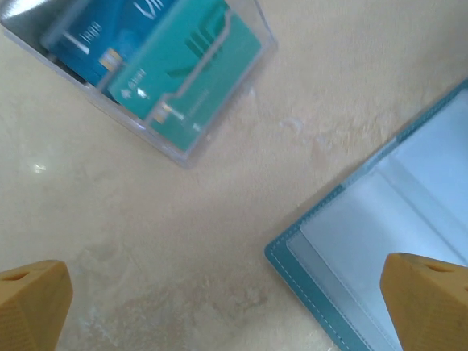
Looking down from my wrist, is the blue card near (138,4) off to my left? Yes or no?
yes
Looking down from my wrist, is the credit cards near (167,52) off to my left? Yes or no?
yes
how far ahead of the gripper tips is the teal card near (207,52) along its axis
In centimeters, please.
11.5 cm
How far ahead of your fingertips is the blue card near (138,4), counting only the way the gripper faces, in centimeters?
13.2 cm
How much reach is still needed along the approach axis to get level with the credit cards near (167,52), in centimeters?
11.5 cm
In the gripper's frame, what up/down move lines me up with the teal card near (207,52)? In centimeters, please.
4.6 cm up
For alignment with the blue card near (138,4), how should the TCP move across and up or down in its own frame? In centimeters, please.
4.9 cm left / 7.1 cm up
